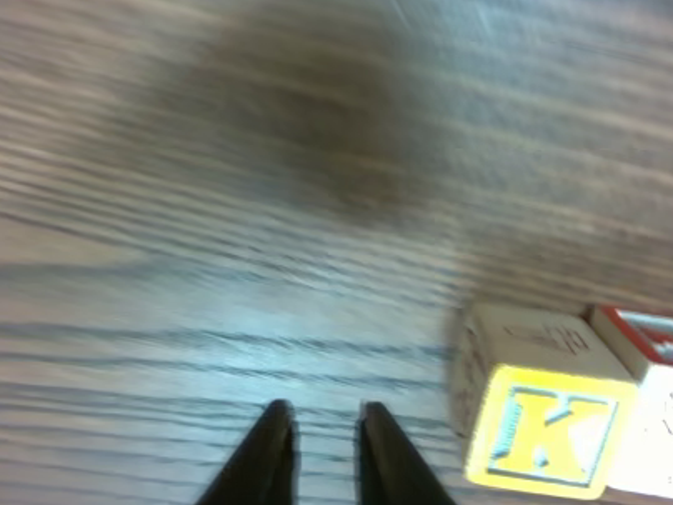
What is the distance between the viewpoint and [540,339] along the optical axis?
0.122m

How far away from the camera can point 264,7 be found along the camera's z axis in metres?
0.116

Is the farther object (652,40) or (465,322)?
(465,322)

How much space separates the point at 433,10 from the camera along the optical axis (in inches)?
4.53

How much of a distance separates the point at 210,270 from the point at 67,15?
0.222 feet

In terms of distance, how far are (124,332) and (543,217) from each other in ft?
0.365

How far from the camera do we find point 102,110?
0.410ft

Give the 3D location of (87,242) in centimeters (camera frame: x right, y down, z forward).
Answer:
(-6.4, -0.3, 13.6)

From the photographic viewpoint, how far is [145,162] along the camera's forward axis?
0.422ft

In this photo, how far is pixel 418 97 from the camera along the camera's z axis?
121mm

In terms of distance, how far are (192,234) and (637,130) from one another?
107 millimetres

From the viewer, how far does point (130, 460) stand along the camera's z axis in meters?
0.158

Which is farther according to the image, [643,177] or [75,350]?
[75,350]

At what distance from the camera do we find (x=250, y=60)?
120 millimetres

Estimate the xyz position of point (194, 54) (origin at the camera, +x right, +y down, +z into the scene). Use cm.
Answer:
(-3.2, -4.5, 12.0)

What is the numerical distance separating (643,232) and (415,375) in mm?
66

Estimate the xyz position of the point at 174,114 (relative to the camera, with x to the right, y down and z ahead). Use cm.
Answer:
(-3.8, -3.2, 12.5)

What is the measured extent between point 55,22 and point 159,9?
0.080ft

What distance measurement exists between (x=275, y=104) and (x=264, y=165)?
0.015 m

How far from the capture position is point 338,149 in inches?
4.95
